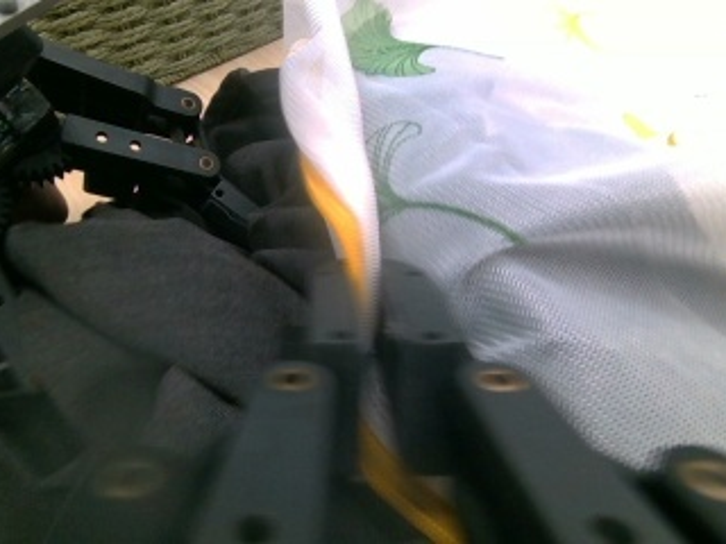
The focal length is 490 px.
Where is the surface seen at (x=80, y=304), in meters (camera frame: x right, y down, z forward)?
(-0.064, 0.007, 0.106)

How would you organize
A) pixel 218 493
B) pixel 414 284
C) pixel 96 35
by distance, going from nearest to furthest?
pixel 218 493 → pixel 414 284 → pixel 96 35

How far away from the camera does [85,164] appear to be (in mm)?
151

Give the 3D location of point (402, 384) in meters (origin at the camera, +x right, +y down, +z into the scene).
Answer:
(0.006, 0.017, 0.076)

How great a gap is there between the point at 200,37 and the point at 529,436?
324 millimetres

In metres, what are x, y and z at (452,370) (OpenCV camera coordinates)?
(0.013, 0.015, 0.075)

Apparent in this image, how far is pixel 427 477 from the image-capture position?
0.251 ft

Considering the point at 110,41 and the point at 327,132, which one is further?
the point at 110,41

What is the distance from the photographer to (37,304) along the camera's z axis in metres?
0.11

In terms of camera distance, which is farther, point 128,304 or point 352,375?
point 128,304

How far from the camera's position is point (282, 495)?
0.05 m

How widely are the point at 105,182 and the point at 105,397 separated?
0.09 meters

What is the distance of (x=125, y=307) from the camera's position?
4.17 inches

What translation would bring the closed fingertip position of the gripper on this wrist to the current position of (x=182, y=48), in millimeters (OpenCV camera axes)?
(-113, -148, 190)

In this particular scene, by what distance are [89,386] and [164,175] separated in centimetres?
8.7

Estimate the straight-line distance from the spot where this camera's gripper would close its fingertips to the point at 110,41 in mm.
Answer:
255

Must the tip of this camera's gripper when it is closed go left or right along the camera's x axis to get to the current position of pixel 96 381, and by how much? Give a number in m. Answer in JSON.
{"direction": "left", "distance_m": 0.054}

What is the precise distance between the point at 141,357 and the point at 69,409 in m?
0.02

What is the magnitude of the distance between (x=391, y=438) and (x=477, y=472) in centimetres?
2.1

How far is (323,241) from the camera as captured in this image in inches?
5.14

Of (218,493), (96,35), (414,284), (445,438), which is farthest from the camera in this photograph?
(96,35)

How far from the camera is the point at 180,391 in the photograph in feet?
0.32

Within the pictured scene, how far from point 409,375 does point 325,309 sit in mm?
19

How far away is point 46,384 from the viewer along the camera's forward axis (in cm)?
9.6

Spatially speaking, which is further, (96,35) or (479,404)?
(96,35)

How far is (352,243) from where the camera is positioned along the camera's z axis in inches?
3.95

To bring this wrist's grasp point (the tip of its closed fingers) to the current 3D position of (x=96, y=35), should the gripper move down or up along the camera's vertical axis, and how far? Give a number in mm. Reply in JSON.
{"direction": "up", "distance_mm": 140}
